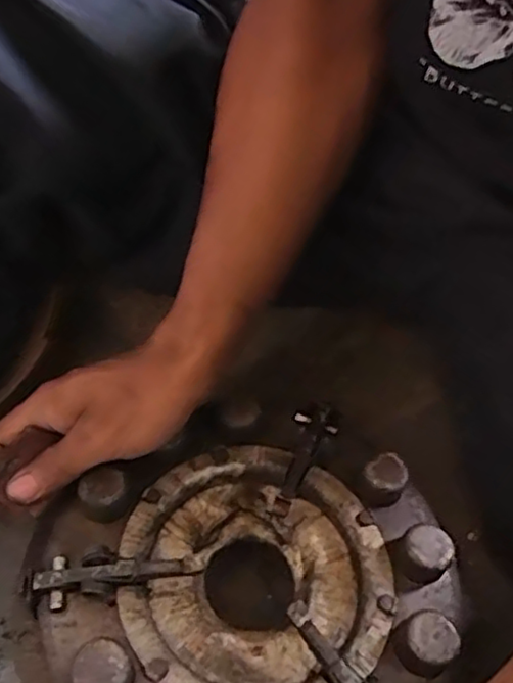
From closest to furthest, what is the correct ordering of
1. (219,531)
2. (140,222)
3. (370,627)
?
(370,627), (219,531), (140,222)

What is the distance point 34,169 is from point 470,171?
259 mm

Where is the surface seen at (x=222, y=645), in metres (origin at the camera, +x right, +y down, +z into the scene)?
(-0.019, 0.165, 0.359)

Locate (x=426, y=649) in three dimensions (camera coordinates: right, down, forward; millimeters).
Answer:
(85, 154, 338)

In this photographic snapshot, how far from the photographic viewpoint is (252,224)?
0.380m

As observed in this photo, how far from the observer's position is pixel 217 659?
35.3cm

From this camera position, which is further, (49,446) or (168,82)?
(168,82)

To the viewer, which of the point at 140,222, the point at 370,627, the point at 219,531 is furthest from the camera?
the point at 140,222

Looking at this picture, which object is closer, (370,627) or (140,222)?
(370,627)

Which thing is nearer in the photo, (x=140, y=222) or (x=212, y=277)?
(x=212, y=277)

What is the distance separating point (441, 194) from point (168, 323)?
0.578 feet

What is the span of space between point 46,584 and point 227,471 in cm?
12.3

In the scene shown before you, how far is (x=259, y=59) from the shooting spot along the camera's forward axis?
15.31 inches

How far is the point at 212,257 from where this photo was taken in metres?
0.378

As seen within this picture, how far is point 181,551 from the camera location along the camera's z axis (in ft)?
1.272

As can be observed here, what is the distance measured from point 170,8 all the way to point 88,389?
0.239 meters

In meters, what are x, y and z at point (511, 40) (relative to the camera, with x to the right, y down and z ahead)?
(0.101, -0.119, 0.274)

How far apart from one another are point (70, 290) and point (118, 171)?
112 millimetres

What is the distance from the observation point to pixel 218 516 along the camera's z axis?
40.5 cm

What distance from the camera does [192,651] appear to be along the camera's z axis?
354mm

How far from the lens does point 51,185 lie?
0.414 metres

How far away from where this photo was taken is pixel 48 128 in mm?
410

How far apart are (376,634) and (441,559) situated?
5.4 centimetres
